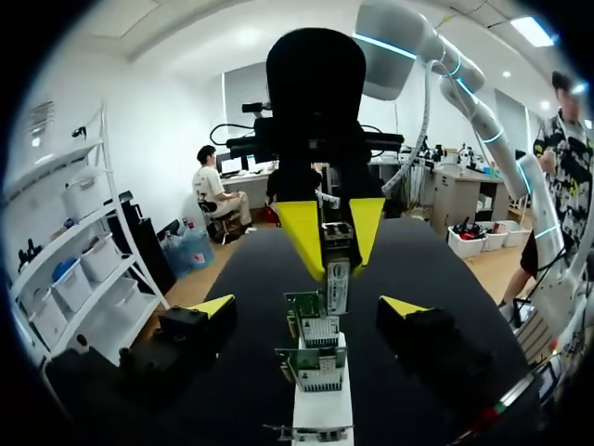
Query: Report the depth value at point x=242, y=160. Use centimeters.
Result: Approx. 273.3 cm.
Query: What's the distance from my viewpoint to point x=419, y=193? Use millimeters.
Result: Approx. 2282 mm.
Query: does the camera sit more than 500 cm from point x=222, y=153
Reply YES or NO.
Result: NO.
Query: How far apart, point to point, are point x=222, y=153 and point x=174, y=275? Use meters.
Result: Approx. 2.121 m.
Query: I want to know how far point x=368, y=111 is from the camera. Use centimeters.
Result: Approx. 246.9 cm.
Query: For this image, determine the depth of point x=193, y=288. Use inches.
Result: Approx. 60.0 in.
